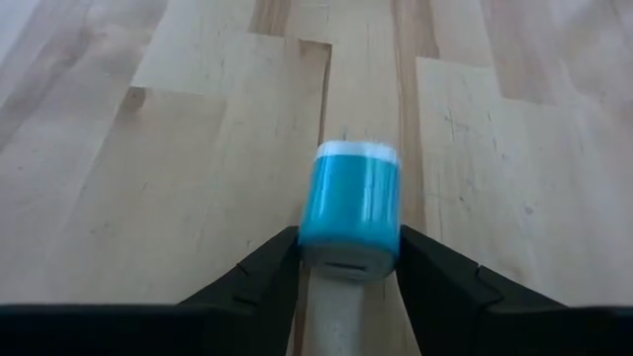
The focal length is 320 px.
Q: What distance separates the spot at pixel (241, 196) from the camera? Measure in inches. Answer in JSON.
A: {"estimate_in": 4.8}
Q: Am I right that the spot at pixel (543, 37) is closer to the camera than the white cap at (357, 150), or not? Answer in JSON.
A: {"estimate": false}
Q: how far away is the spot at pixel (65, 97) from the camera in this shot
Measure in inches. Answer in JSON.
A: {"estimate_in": 5.3}
